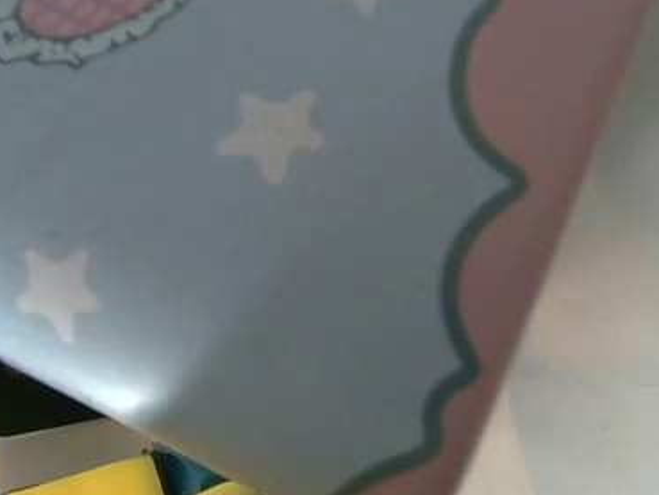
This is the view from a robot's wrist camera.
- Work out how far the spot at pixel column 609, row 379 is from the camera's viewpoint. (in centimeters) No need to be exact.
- 23cm
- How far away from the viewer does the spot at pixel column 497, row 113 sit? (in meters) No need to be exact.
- 0.05m
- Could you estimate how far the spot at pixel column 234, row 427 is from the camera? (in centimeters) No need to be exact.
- 5cm
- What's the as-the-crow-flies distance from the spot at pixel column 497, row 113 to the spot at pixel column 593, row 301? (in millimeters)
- 194mm
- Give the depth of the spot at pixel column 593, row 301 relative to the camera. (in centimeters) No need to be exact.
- 23cm
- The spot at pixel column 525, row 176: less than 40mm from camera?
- No
